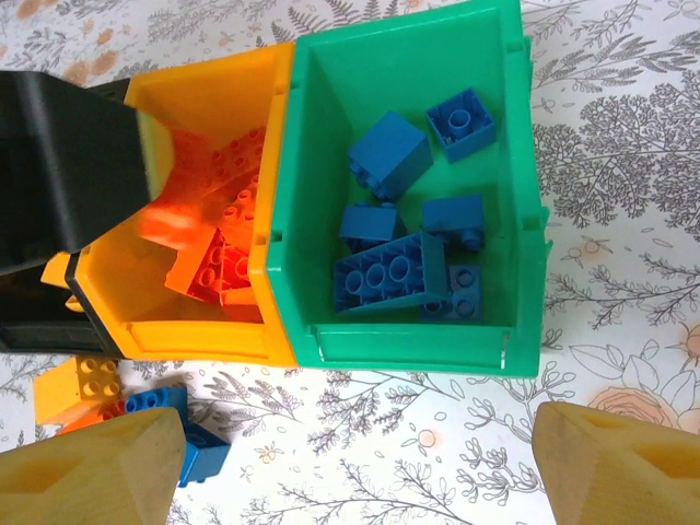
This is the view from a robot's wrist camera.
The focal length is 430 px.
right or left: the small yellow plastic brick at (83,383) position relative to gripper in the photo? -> left
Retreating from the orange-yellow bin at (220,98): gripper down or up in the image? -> down
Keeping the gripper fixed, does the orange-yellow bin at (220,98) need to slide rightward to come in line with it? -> yep
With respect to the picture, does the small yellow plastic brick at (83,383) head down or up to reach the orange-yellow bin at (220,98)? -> up
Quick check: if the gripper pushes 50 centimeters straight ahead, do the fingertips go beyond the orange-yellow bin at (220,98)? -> yep
